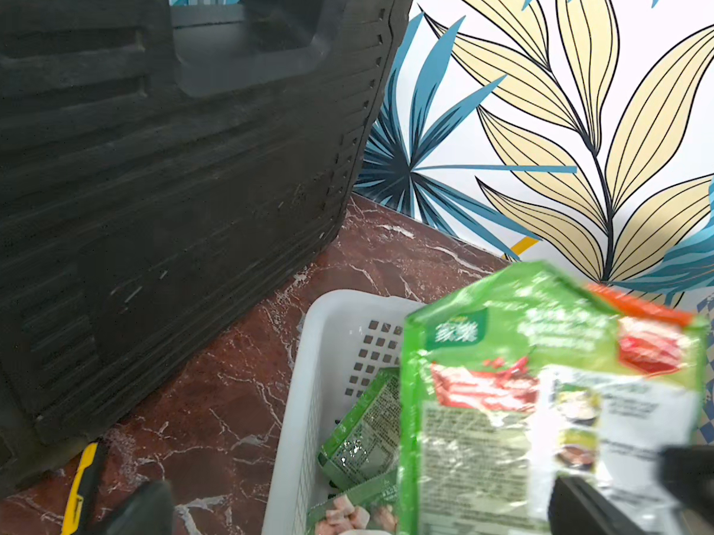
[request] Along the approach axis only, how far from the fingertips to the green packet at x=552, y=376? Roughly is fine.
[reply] 7 centimetres
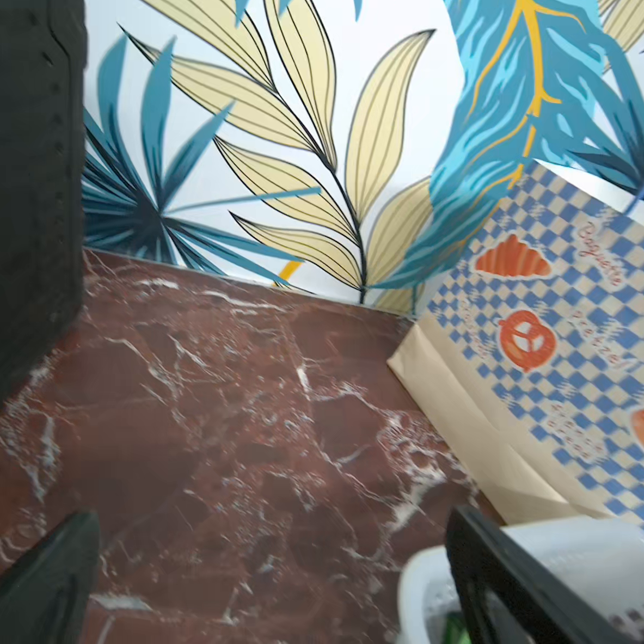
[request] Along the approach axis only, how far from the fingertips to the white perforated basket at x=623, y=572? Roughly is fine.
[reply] 11 centimetres
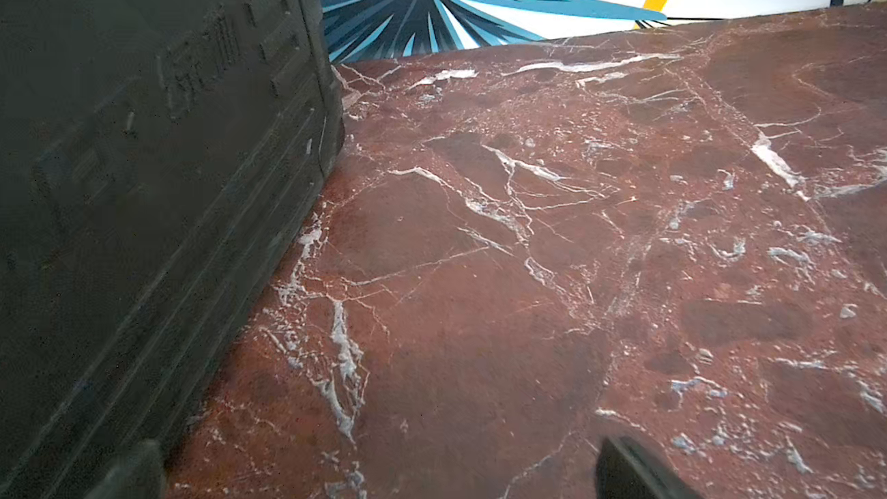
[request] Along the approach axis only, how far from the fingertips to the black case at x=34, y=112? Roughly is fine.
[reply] 5 centimetres
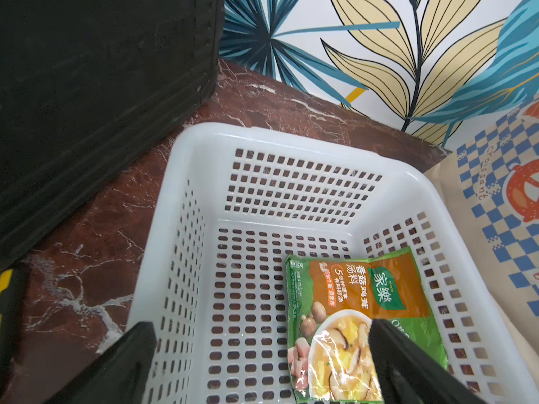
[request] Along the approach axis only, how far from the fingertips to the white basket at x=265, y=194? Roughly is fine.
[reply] 16 centimetres
